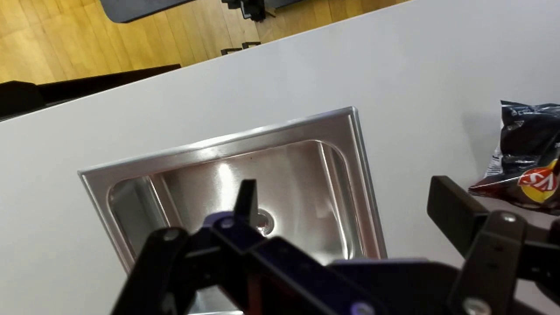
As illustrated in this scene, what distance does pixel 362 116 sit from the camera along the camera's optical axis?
1.470ft

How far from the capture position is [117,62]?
4.747ft

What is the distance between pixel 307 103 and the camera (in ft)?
1.49

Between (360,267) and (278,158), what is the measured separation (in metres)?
0.50

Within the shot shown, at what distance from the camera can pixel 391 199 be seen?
481mm

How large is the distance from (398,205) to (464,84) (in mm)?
192

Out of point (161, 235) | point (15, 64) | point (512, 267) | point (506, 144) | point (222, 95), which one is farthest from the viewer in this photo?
point (15, 64)

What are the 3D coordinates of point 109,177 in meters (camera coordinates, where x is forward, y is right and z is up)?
(0.551, -0.300, -0.041)

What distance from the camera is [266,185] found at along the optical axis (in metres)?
0.62

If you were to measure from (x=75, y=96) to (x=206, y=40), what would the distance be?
26.74 inches

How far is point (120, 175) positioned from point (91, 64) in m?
1.20

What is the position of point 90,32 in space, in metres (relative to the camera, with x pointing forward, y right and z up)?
(1.424, -0.858, 0.541)

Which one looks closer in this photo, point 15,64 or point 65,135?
point 65,135

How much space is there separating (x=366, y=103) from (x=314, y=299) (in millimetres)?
397

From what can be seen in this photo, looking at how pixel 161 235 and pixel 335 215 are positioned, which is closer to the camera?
pixel 161 235

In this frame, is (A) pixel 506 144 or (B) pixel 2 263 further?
(B) pixel 2 263

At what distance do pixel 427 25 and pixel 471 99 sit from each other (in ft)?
0.37

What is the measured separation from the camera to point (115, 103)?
506 millimetres

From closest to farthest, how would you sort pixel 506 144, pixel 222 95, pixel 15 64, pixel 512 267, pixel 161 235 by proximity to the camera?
pixel 512 267 < pixel 161 235 < pixel 506 144 < pixel 222 95 < pixel 15 64

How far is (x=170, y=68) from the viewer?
1.30 meters

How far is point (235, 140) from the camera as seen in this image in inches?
19.23

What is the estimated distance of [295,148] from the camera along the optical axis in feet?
1.87

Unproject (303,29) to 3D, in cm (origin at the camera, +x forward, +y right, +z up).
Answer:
(126.0, 8.2, 49.1)
